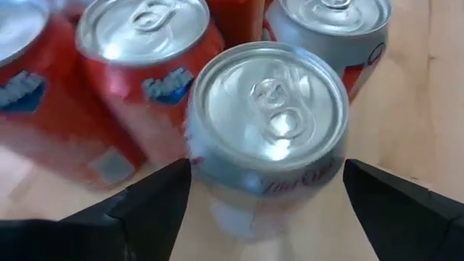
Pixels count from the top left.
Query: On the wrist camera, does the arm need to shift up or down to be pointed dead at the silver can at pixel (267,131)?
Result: Up
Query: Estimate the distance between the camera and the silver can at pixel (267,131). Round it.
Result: Approximately 9 cm
